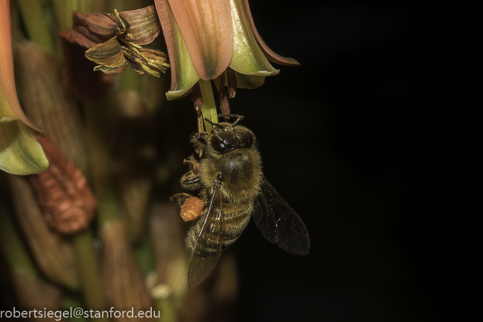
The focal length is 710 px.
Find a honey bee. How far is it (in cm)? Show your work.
Position in the image: (233, 198)
Opposite edges: (218, 115), (241, 233)
Span in the image = √((241 - 218)² + (233 - 115)²) = 120 px
True span ≈ 1.2 cm
Distance = focal length · true span / span in the image = 710 · 1.2 / 120 = 7.1 cm
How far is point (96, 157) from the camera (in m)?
0.074
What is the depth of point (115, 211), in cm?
7.6
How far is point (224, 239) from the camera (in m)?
0.068
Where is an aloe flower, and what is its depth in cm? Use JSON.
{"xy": [119, 40], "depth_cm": 5.9}
